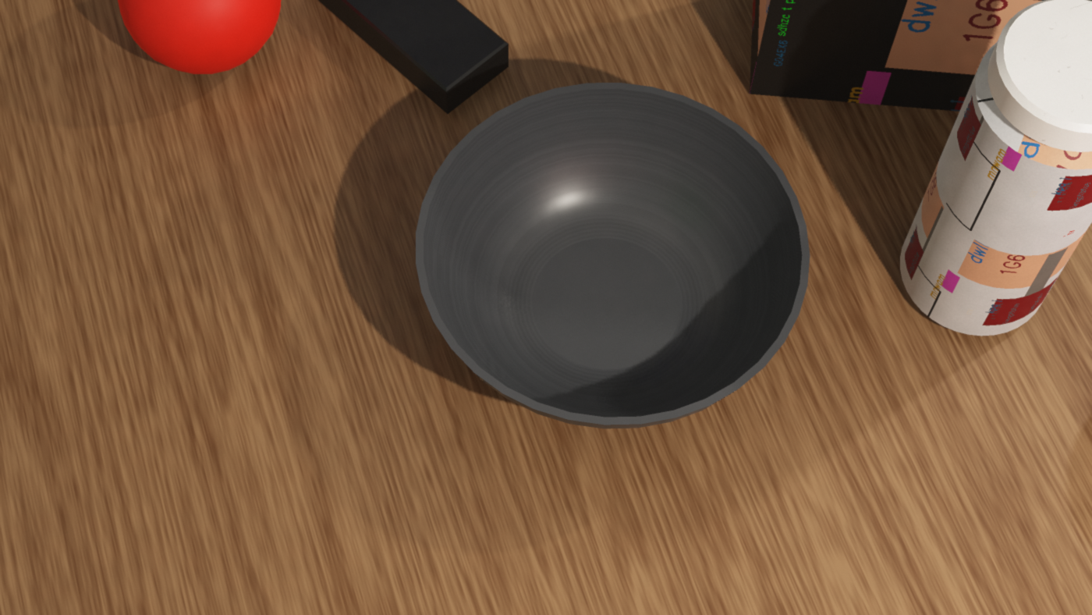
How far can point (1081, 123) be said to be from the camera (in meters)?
0.52

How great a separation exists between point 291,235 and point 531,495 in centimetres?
15.2

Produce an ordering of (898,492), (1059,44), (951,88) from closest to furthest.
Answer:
(1059,44) < (898,492) < (951,88)

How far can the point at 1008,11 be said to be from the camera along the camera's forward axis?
0.64 meters

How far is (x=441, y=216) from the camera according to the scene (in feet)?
2.06

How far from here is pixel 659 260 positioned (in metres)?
0.66

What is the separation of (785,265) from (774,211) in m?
0.02

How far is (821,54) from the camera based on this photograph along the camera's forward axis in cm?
67.7

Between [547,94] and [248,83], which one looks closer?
[547,94]

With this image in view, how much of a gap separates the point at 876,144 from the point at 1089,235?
96mm

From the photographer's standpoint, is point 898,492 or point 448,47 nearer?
point 898,492

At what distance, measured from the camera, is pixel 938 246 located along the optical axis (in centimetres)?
61.4

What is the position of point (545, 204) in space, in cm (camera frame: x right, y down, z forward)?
(0.0, -4.2, 66.6)

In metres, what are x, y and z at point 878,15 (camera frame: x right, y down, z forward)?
(0.134, -0.118, 0.652)

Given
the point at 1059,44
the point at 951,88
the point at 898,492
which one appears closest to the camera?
the point at 1059,44

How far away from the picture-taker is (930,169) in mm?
691

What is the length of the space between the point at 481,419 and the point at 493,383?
52mm

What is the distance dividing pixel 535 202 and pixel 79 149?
0.20m

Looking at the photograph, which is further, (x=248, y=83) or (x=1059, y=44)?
(x=248, y=83)

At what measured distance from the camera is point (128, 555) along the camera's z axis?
604mm

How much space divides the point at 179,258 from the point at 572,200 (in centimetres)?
16.4

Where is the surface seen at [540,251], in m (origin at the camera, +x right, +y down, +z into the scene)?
(-0.002, -0.023, 0.663)

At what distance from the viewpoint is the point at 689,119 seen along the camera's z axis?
647 mm
